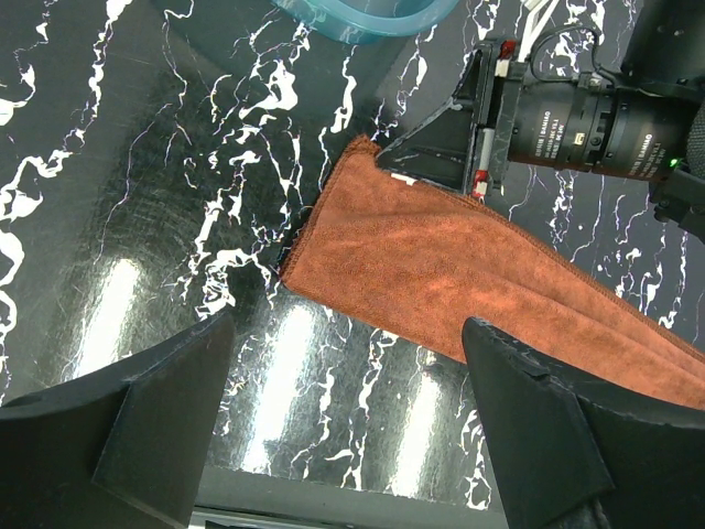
### Along the approach direction, how far must the gripper still advance to reach the rust-brown towel at column 412, row 259? Tell me briefly.
Around 164 mm to go.

### how much to nudge the hand left or right for the rust-brown towel at column 412, row 259
Tell me briefly.
Something like 51 mm to the right.

